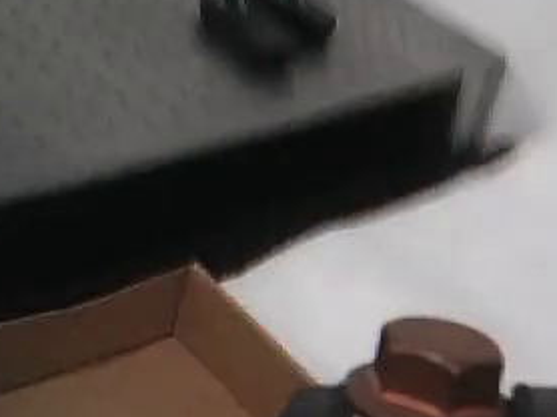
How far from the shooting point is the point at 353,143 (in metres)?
0.682

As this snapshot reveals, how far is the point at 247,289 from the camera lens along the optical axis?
57.2cm

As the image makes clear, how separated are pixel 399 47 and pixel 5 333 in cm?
36.2

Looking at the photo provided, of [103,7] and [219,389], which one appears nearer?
[219,389]

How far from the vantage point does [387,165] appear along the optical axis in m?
0.686

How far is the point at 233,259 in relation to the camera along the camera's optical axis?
1.927 feet

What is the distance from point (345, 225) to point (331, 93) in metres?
0.089

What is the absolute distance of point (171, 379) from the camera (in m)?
0.511

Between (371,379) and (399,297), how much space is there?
0.475 m

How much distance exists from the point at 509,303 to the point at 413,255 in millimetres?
67

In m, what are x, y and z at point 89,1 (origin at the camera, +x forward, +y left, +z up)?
(0.694, 0.126, 0.141)

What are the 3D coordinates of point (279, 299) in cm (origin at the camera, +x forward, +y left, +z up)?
(56.8, -0.1, -5.2)

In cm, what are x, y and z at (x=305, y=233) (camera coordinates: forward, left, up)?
(61.7, -1.7, -1.6)

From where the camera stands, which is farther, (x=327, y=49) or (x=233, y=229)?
(x=327, y=49)

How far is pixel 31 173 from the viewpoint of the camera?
1.776 feet

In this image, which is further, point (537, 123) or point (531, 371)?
point (537, 123)

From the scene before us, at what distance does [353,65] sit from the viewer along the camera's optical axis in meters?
0.683

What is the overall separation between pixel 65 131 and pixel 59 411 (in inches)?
6.44

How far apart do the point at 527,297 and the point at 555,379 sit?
0.066 meters

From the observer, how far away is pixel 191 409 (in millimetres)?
498

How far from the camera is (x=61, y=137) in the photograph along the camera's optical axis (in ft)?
1.868

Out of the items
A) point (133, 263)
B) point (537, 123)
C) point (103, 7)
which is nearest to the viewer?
point (133, 263)

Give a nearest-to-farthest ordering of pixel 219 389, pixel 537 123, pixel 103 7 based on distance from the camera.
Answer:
1. pixel 219 389
2. pixel 103 7
3. pixel 537 123
